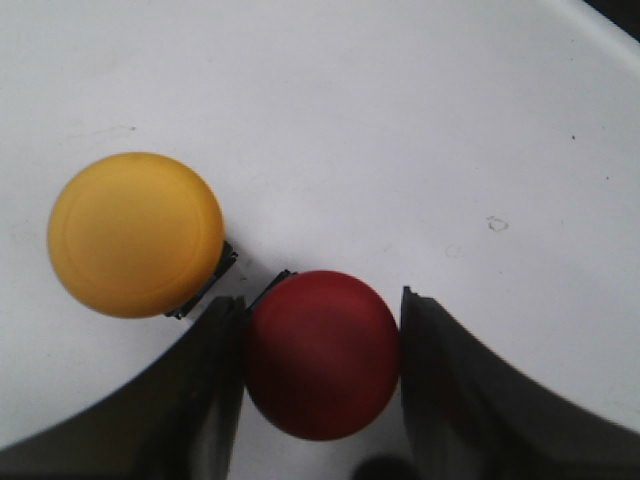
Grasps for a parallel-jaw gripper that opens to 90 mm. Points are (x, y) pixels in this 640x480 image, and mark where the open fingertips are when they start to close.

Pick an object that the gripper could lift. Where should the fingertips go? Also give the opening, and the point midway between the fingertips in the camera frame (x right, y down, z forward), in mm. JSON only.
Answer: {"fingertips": [[83, 340], [217, 159]], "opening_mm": 62, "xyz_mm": [-48, 8, 141]}

